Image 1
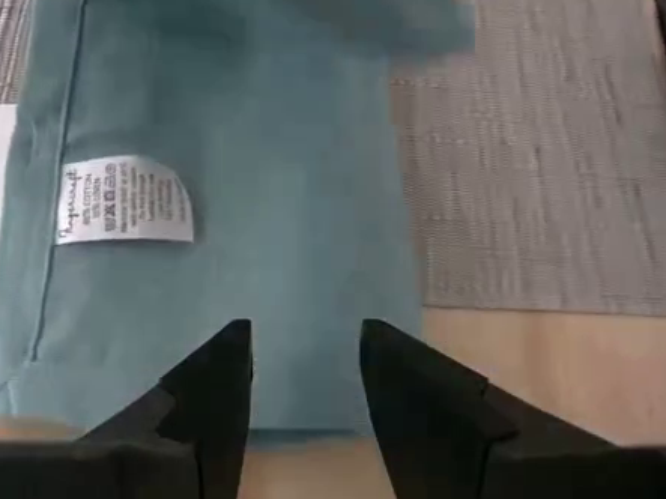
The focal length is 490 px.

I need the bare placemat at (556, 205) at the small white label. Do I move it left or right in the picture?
left

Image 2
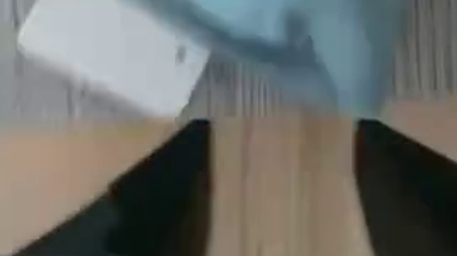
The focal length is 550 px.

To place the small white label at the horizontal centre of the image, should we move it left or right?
right

